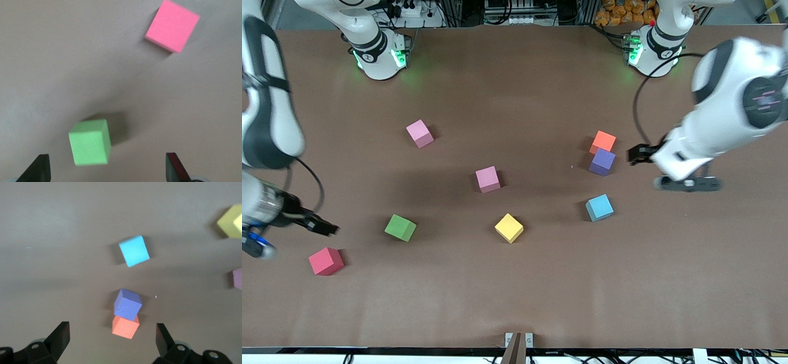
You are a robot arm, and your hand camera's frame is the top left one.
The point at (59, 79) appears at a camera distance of 389mm.
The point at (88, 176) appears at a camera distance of 429mm.
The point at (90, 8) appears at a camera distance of 354mm.
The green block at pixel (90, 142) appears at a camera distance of 343mm.
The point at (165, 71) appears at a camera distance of 366mm.
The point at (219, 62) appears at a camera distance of 352mm.
